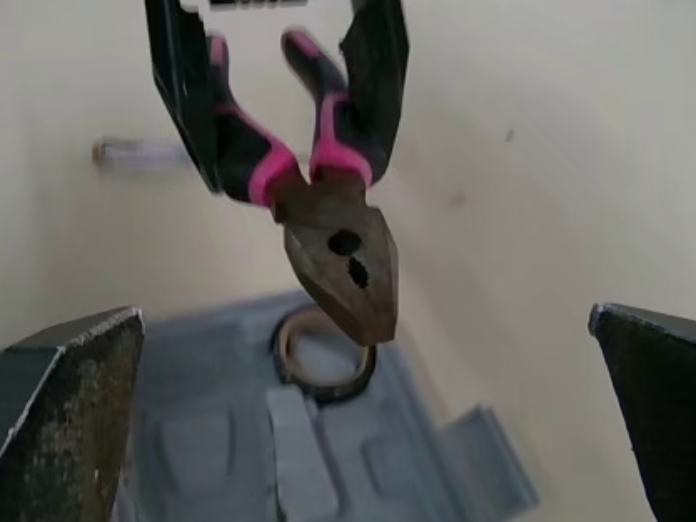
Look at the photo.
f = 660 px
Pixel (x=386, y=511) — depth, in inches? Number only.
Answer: 9
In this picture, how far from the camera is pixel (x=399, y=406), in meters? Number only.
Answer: 0.26
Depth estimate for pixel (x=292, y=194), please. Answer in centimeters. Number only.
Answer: 18
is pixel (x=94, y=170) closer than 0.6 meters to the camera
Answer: yes
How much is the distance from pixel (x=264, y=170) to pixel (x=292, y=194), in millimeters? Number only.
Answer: 11
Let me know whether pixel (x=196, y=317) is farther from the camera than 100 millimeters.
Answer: yes
